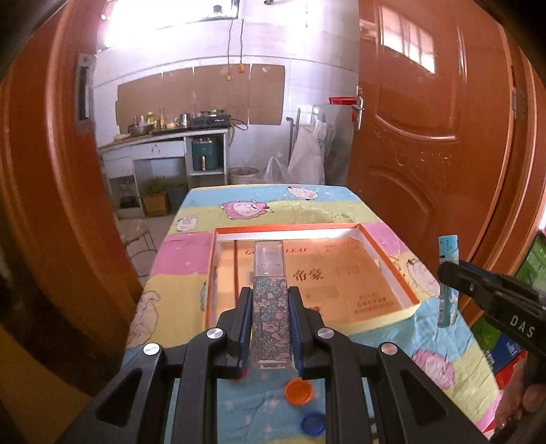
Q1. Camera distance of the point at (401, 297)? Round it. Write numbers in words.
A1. Twenty-eight centimetres

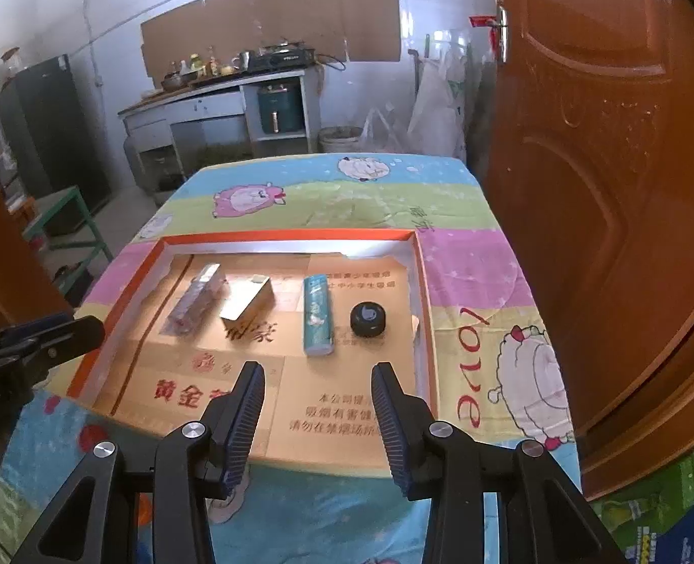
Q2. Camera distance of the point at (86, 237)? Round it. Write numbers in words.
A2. One hundred sixty-seven centimetres

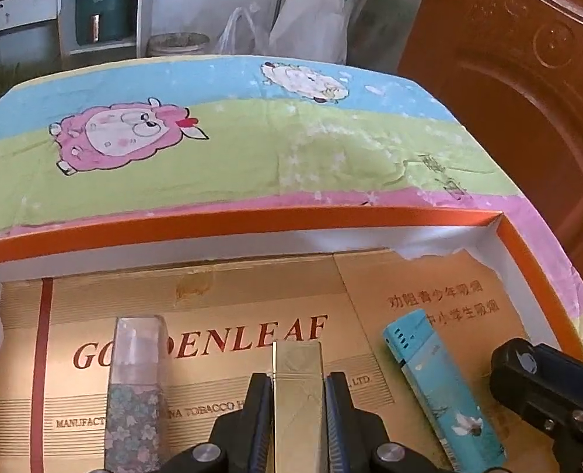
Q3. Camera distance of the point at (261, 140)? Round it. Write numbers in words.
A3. Twenty-six centimetres

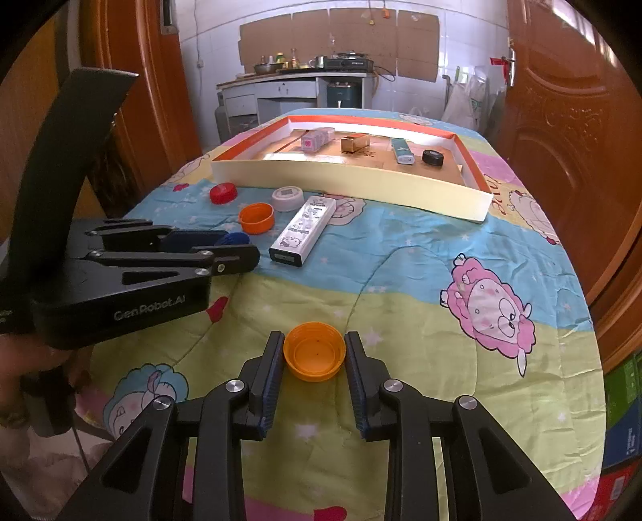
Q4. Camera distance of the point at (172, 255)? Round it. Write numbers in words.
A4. Eleven centimetres

